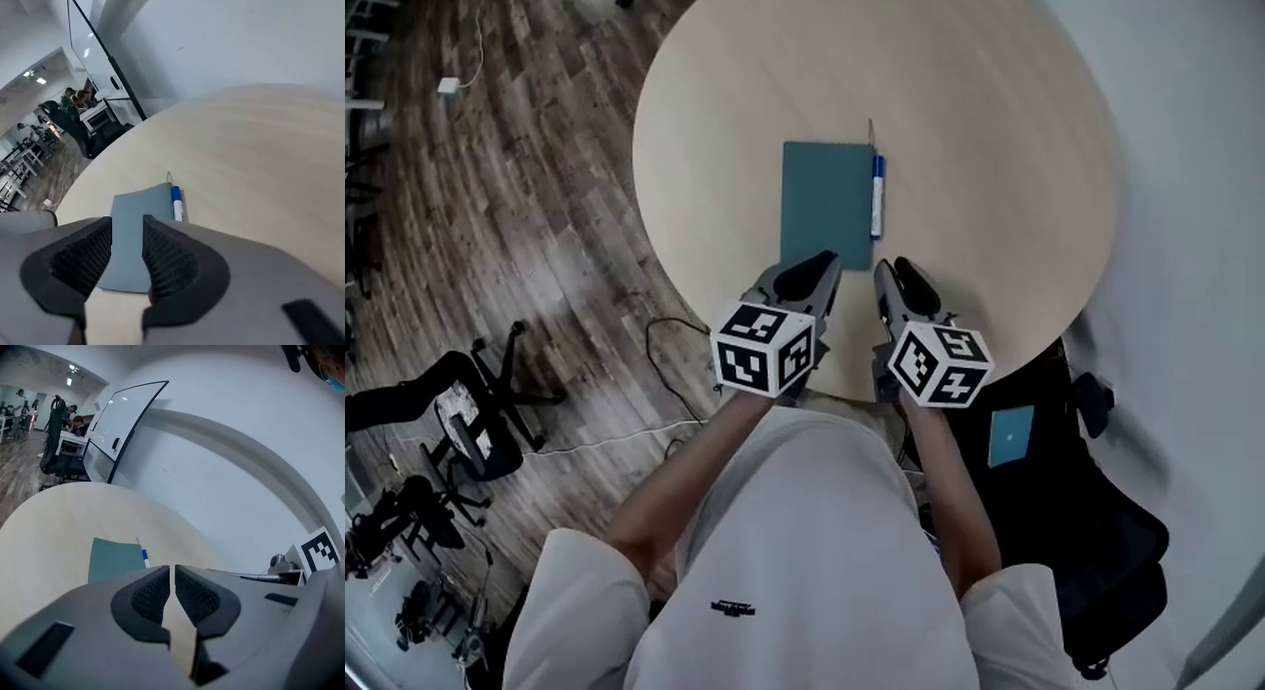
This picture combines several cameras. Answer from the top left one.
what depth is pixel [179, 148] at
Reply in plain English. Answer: The range from the camera to pixel [179, 148] is 477 mm.
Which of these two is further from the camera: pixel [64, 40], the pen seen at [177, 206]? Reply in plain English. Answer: Comparing pixel [64, 40] with the pen seen at [177, 206], the object at greater depth is pixel [64, 40].
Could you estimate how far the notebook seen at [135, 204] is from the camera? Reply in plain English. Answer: The camera sees the notebook seen at [135, 204] at a depth of 358 mm.
